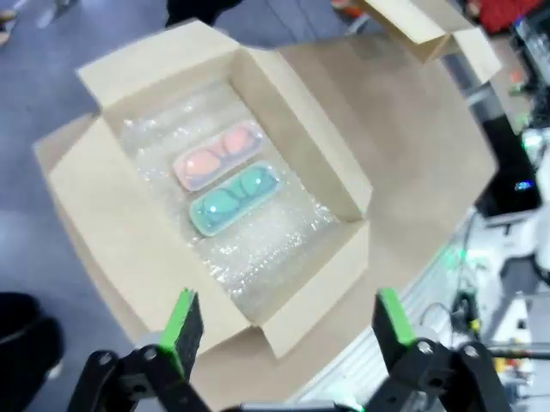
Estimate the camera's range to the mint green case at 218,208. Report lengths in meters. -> 0.463 m
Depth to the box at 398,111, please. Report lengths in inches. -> 28.6 in
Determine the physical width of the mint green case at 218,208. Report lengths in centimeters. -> 5.8 cm
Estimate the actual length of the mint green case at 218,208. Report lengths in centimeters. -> 15.8 cm
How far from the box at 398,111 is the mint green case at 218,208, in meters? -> 0.539 m
